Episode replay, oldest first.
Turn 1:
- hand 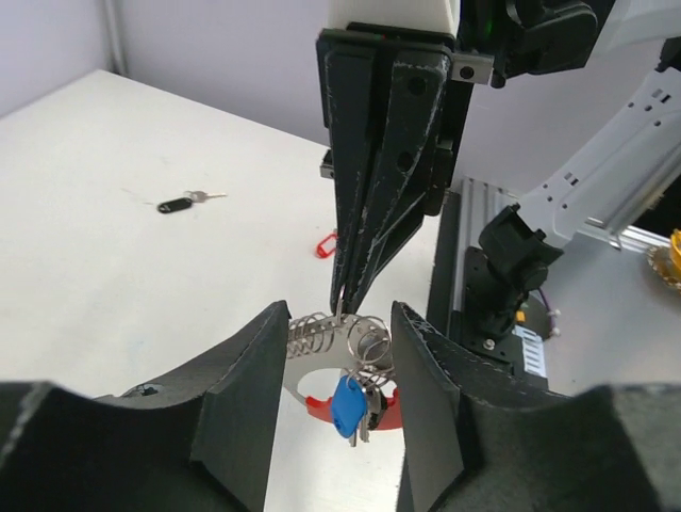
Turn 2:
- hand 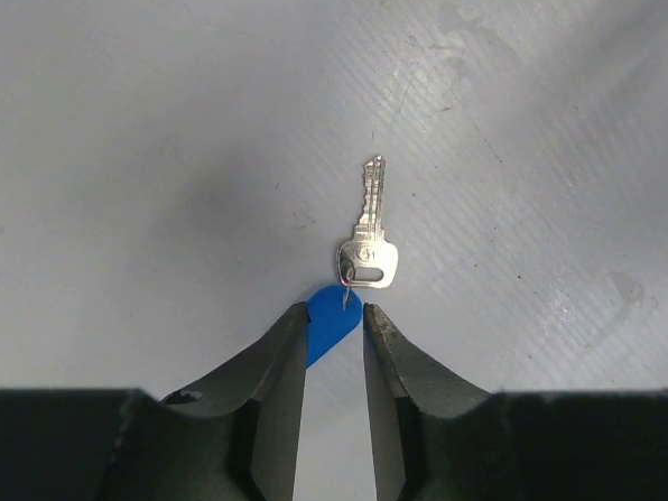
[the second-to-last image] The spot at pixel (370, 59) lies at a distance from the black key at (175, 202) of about 19.0 in.
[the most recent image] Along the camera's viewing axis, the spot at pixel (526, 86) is 6.2 in out.
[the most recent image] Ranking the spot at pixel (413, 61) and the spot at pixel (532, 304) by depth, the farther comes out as the spot at pixel (532, 304).
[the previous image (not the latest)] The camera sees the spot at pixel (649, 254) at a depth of 29.5 in.
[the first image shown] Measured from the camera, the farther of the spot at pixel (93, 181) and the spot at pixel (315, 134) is the spot at pixel (315, 134).
